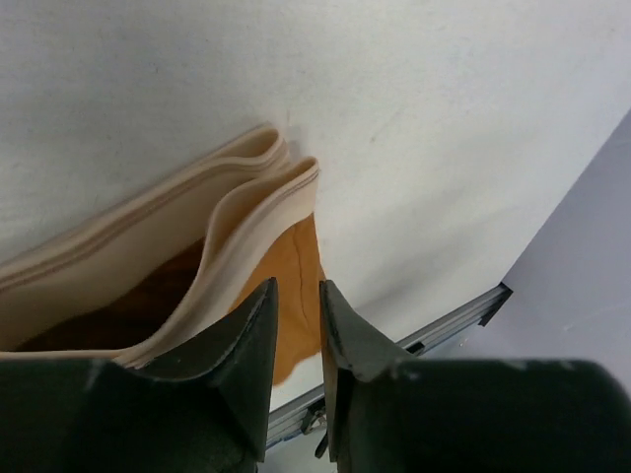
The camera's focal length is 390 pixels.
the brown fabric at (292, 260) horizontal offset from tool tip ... left 0.8 centimeters
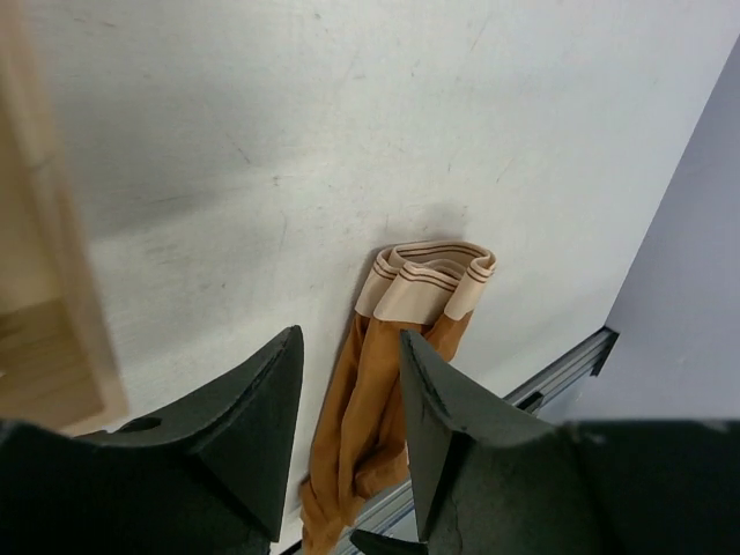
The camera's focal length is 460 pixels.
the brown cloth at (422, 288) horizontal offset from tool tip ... right 3.6 centimeters
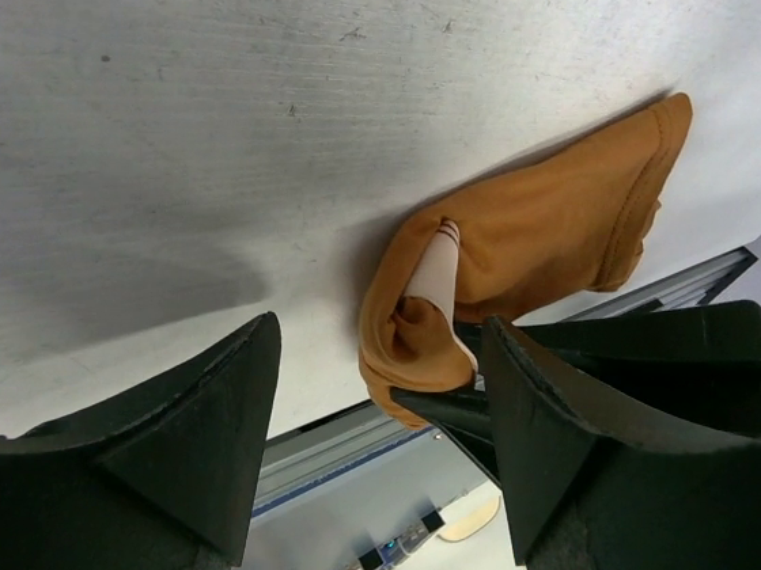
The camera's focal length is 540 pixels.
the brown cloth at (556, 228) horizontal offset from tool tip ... right 6.5 centimeters
